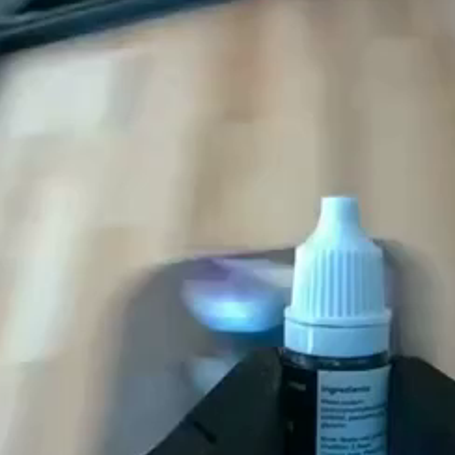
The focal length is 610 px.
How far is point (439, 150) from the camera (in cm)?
39.1
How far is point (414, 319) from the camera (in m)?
0.335
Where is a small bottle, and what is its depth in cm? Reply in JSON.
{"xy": [334, 355], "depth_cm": 9.4}
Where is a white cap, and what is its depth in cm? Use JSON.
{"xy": [334, 314], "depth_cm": 9.5}
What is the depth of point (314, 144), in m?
0.423
